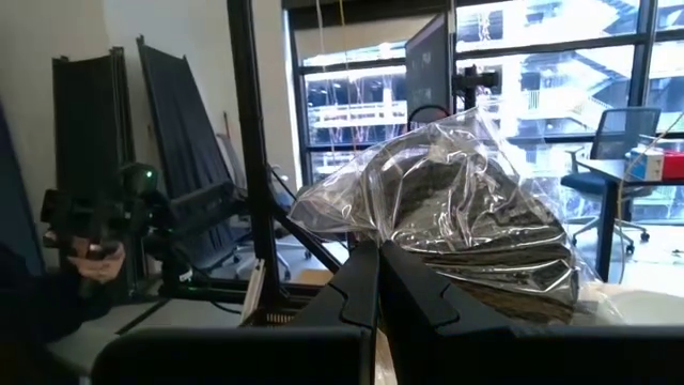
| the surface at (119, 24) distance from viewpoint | 239 cm. |
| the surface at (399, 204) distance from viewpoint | 13 cm. |
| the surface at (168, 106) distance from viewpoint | 268 cm. |
